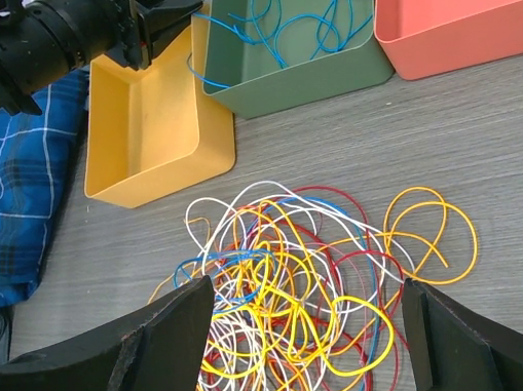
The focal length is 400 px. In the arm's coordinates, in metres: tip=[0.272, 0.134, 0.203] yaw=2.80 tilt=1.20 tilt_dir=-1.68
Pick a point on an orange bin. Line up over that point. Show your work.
Orange bin: at (431, 36)
Where the gripper would land: (434, 324)
Offset right in the image ~ 0.028 m
Offset up in the image ~ 0.203 m
Image right, in the arm's axes = (cos(yaw), sin(yaw)) = (cos(2.80), sin(2.80)) = (-0.942, 0.335)
Image up, in the arm's axes = (-sin(yaw), cos(yaw)) = (-0.335, -0.942)
Move = offset right * image right + offset up * image up = 0.028 * (-0.942, 0.335) + 0.203 * (-0.335, -0.942) = (-0.094, -0.182) m
New position = tip + move = (0.272, 0.134) + (-0.094, -0.182) = (0.178, -0.048) m
Distance to move = sqrt((-0.094)**2 + (-0.182)**2) = 0.205 m
Lined up before moving (within 0.02 m)? 0.205 >= 0.02, so no
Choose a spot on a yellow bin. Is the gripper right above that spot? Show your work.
Yellow bin: at (161, 137)
Where the gripper would land: (434, 324)
Offset right in the image ~ -0.319 m
Offset up in the image ~ 0.239 m
Image right, in the arm's axes = (cos(yaw), sin(yaw)) = (cos(2.80), sin(2.80)) = (-0.942, 0.335)
Image up, in the arm's axes = (-sin(yaw), cos(yaw)) = (-0.335, -0.942)
Move = offset right * image right + offset up * image up = -0.319 * (-0.942, 0.335) + 0.239 * (-0.335, -0.942) = (0.220, -0.332) m
New position = tip + move = (0.272, 0.134) + (0.220, -0.332) = (0.492, -0.198) m
Distance to move = sqrt(0.220**2 + (-0.332)**2) = 0.398 m
Lined up (within 0.02 m)? 0.398 >= 0.02, so no
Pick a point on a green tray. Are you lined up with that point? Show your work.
Green tray: at (264, 87)
Where the gripper would land: (434, 324)
Offset right in the image ~ -0.128 m
Offset up in the image ~ 0.217 m
Image right, in the arm's axes = (cos(yaw), sin(yaw)) = (cos(2.80), sin(2.80)) = (-0.942, 0.335)
Image up, in the arm's axes = (-sin(yaw), cos(yaw)) = (-0.335, -0.942)
Move = offset right * image right + offset up * image up = -0.128 * (-0.942, 0.335) + 0.217 * (-0.335, -0.942) = (0.048, -0.247) m
New position = tip + move = (0.272, 0.134) + (0.048, -0.247) = (0.320, -0.113) m
Distance to move = sqrt(0.048**2 + (-0.247)**2) = 0.252 m
Lined up (within 0.02 m)? 0.252 >= 0.02, so no
